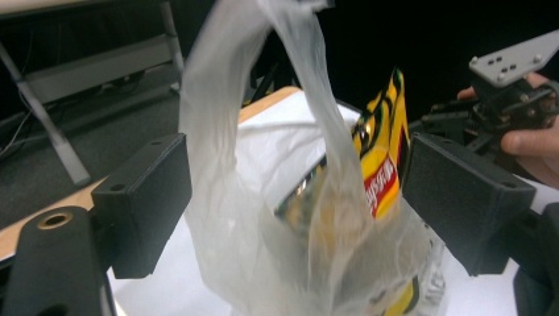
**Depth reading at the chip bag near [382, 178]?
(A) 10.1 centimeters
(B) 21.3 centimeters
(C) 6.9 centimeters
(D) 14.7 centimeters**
B

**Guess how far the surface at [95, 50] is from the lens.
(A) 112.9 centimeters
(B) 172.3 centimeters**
B

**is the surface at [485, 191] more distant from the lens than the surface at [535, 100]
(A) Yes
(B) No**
B

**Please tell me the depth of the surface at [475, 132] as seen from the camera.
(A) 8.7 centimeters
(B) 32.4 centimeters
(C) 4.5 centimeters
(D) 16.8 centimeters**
B

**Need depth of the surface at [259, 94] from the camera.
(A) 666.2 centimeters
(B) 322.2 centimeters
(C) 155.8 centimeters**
C

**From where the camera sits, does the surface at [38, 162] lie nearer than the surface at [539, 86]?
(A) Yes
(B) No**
B

